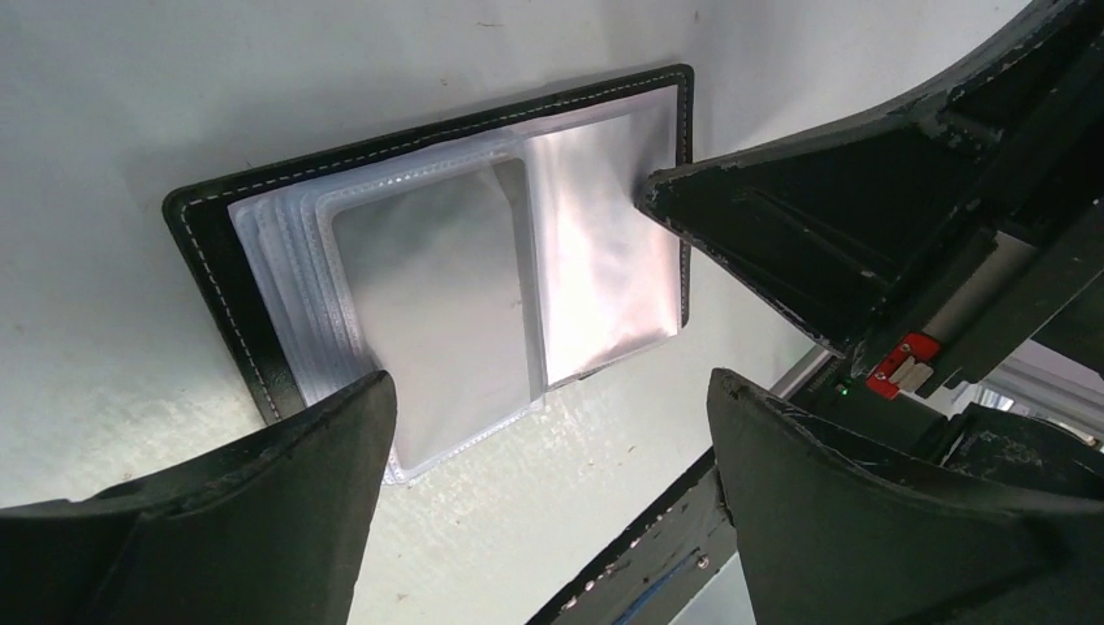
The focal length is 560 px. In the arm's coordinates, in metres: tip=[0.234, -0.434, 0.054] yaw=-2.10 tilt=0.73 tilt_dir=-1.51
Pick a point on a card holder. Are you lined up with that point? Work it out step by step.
Card holder: at (443, 254)
Where the gripper would land if lowered straight down: (488, 333)
Gap right in the image ~ -0.012 m
Gap up in the image ~ 0.029 m
Image right, in the arm's axes = (cos(yaw), sin(yaw)) = (cos(-2.10), sin(-2.10)) = (-0.505, -0.863)
Image up, in the arm's axes = (-sin(yaw), cos(yaw)) = (0.863, -0.505)
Move = gap right * image right + gap up * image up = -0.012 * (-0.505, -0.863) + 0.029 * (0.863, -0.505) = (0.031, -0.004) m
Target = tip + move = (0.234, -0.434) + (0.031, -0.004) = (0.265, -0.438) m
Distance to move = sqrt(0.031**2 + (-0.004)**2) = 0.031 m
Lined up (within 0.02 m)? 0.031 >= 0.02, so no
